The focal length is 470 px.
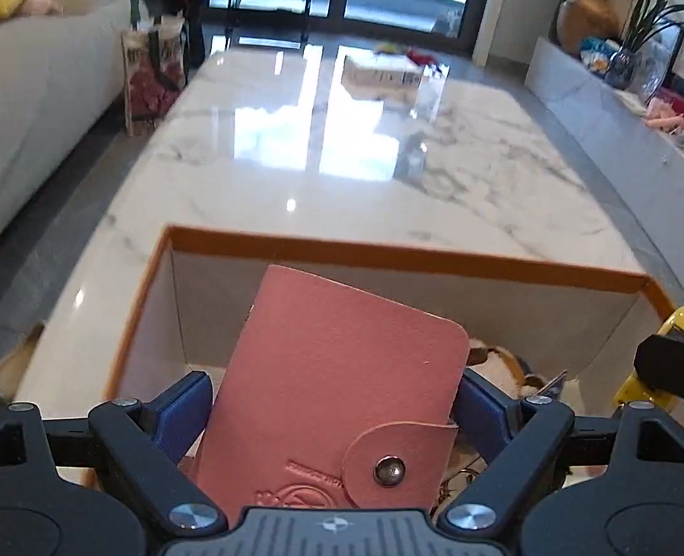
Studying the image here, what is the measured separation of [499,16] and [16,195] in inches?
100.10

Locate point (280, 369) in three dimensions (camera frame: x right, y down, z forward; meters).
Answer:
(-0.018, 0.027, 0.136)

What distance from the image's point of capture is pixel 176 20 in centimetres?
124.7

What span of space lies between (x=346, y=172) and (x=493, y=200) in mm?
171

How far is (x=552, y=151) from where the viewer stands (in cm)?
67.0

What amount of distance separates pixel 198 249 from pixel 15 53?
3.004 ft

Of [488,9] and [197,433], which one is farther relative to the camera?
[488,9]

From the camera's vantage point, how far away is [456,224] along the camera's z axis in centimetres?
46.7

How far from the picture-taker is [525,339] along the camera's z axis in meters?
0.287

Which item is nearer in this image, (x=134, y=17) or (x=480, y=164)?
(x=480, y=164)

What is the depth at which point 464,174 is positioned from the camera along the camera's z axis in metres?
0.550

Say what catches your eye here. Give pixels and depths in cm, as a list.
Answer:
- grey sofa (33, 65): 75.8 cm
- long table (395, 171): 52.9 cm
- open orange box (395, 254): 23.6 cm
- potted plant (648, 13): 141.1 cm
- pink snap-button card holder (337, 387): 13.3 cm

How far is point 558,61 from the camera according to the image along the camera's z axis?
6.523 ft

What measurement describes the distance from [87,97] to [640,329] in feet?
3.885

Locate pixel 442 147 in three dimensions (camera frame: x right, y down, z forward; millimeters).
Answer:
(132, -170, 596)

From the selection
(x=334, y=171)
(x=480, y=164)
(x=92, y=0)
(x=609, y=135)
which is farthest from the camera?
(x=609, y=135)

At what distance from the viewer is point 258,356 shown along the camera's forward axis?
0.452 feet

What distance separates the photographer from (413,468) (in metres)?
0.124
